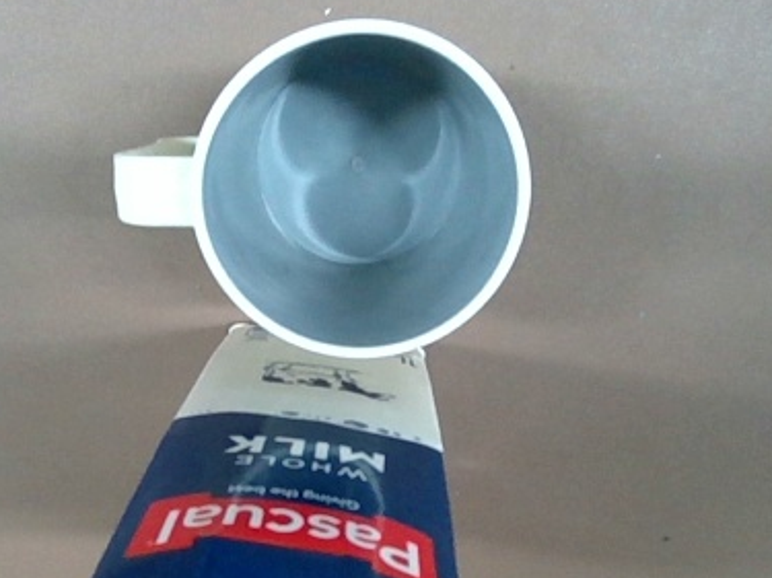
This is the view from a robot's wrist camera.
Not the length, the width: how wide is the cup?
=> approximately 3.1 inches
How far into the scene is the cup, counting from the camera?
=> approximately 11.1 inches
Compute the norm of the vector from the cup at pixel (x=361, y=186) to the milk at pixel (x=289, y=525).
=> approximately 6.5 inches
